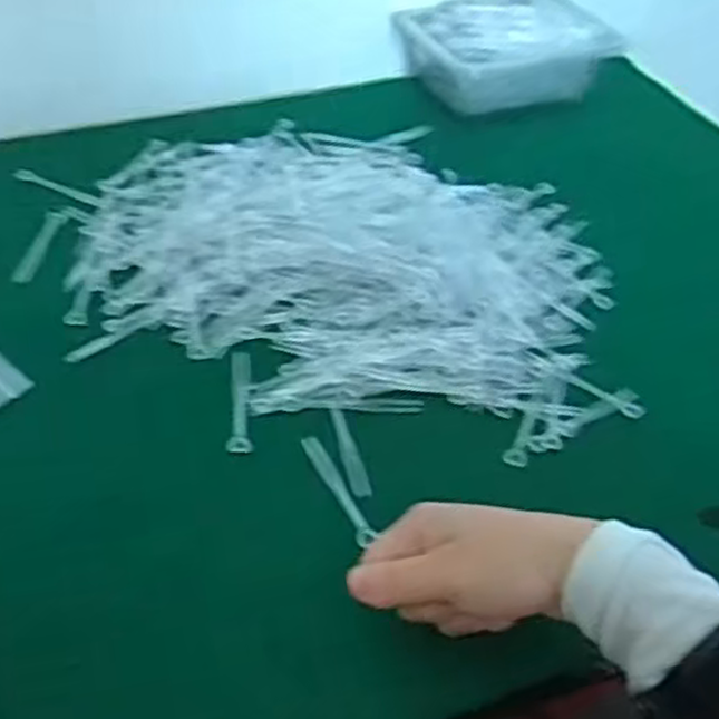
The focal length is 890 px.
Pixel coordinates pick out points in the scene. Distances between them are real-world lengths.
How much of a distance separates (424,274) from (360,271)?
0.04 m

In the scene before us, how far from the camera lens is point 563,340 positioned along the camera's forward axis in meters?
0.59

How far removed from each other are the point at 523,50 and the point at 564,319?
28.7 cm

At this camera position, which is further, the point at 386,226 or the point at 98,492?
the point at 386,226

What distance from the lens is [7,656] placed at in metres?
0.47

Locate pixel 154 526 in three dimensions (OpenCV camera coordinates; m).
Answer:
(-0.122, 0.099, 0.520)

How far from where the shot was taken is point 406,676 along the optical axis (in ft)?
1.58

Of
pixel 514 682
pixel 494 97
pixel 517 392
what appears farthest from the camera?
pixel 494 97

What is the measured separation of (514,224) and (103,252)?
0.981 ft

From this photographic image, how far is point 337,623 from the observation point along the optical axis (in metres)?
0.50

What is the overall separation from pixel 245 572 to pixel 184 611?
0.04m

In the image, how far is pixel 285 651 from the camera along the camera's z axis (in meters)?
0.50

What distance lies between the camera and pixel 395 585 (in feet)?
1.31

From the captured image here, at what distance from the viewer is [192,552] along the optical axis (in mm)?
519

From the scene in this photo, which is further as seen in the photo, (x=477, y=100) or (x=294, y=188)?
(x=477, y=100)

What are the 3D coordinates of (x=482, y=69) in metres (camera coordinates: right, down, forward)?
(0.101, -0.235, 0.783)

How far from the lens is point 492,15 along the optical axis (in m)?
0.85

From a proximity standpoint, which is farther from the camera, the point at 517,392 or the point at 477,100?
the point at 477,100

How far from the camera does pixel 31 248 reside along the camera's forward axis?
0.65 m

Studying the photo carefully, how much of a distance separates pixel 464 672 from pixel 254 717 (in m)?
0.12

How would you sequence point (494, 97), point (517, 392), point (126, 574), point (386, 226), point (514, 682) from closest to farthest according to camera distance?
point (514, 682) → point (126, 574) → point (517, 392) → point (386, 226) → point (494, 97)

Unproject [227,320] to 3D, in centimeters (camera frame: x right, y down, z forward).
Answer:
(-8.7, -2.4, 60.1)

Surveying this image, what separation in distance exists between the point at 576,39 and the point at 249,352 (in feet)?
1.45
